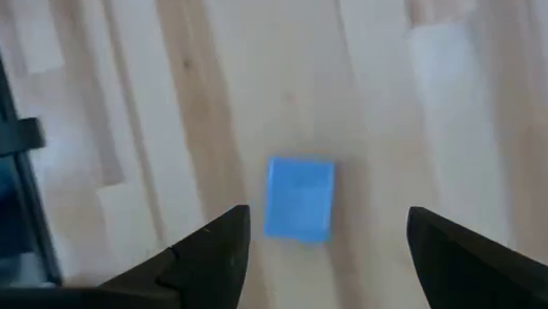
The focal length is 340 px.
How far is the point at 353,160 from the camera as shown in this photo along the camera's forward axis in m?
0.245

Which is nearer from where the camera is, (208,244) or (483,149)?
(208,244)

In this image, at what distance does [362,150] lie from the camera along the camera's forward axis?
0.796 feet

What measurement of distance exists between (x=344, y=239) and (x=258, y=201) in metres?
0.071

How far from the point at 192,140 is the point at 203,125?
0.56 inches

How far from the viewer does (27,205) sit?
302 mm

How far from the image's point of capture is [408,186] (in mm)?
238

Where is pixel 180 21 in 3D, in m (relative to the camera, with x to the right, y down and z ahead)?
(-0.070, -0.099, 0.261)

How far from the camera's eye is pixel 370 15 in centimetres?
23.4

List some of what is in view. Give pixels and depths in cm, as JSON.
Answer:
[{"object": "small block", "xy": [301, 199], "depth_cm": 22.7}]

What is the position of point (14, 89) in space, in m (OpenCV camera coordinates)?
(-0.213, -0.053, 0.294)

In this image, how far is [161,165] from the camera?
274 millimetres

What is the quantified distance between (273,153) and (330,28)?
9.8cm

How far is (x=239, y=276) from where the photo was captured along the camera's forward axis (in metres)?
0.093

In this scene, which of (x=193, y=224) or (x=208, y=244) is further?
(x=193, y=224)

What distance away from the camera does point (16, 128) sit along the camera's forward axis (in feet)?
0.949

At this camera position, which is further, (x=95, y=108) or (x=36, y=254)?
(x=36, y=254)

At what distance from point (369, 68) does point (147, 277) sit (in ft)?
0.698
